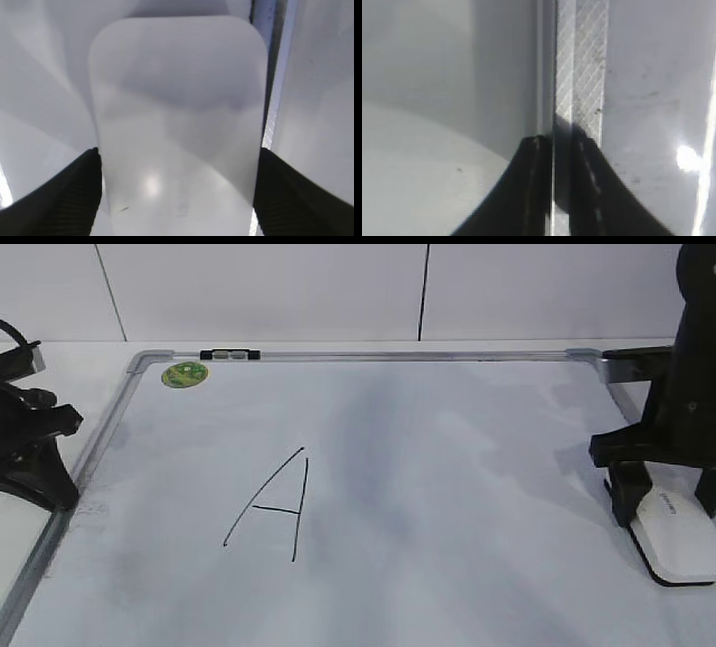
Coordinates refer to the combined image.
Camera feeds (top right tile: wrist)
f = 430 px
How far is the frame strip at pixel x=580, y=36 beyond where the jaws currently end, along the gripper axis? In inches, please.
0.3 in ahead.
